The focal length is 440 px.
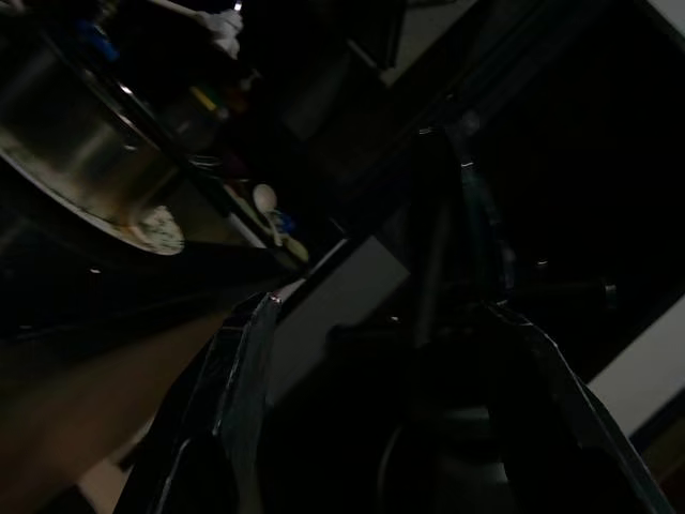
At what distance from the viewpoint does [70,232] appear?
0.326 meters

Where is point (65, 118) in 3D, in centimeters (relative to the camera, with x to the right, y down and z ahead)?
(-21.8, -10.6, 33.7)

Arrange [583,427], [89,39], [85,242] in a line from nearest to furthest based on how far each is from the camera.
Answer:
[583,427]
[85,242]
[89,39]

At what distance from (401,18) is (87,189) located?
83.8 centimetres

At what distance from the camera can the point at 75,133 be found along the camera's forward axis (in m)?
0.340

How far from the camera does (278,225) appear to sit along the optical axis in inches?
47.31

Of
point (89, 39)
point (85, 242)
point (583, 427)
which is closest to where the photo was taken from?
point (583, 427)

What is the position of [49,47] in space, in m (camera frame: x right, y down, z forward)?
(-0.229, -0.160, 0.335)

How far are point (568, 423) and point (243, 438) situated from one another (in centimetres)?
5.4

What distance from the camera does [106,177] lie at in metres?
0.364

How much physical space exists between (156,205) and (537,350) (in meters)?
0.420

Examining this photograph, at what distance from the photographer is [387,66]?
3.600ft

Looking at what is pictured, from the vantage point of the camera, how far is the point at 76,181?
0.355m

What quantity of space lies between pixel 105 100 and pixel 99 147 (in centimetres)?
3.8

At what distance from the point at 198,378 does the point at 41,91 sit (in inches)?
14.35

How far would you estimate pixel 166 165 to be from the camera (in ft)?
1.244

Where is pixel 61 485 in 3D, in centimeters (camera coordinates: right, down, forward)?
(-50.2, 41.2, 76.3)

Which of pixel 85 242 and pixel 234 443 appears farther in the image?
pixel 85 242

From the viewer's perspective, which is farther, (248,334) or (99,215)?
(99,215)

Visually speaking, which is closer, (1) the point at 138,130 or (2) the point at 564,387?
(2) the point at 564,387

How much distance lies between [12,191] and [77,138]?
0.062 metres

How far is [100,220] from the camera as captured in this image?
379 millimetres

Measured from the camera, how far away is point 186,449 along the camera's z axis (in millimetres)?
64
